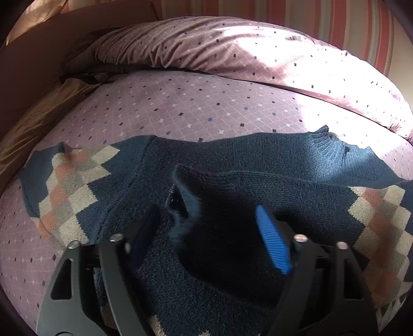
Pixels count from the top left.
**distance from camera to the sweater @ column 258, row 165?
A) 74.7 cm
B) 36.2 cm
C) 17.5 cm**
C) 17.5 cm

**How much farther than pixel column 340, row 154 is pixel column 275, row 113 from the camera?
A) 9.1 cm
B) 5.2 cm**
A) 9.1 cm

**Is pixel column 179, row 125 more in the foreground than pixel column 293, row 184?
A) Yes
B) No**
B) No

**How distant is pixel column 183, row 187 from the sweater @ column 258, row 165?
A) 0.9 cm
B) 8.9 cm
C) 1.9 cm
D) 4.1 cm**
B) 8.9 cm

**From the viewpoint of this shot, is pixel column 183, row 187 under 8 cm away?
A) No
B) Yes**
A) No

**Let me know the depth of pixel column 184, row 205.
A) 13.5 cm
B) 27.4 cm**
A) 13.5 cm

**How far does pixel column 253, row 214 lie from the point of view of this shot?
A) 51.1 cm
B) 99.7 cm
C) 26.1 cm
D) 13.4 cm**
D) 13.4 cm

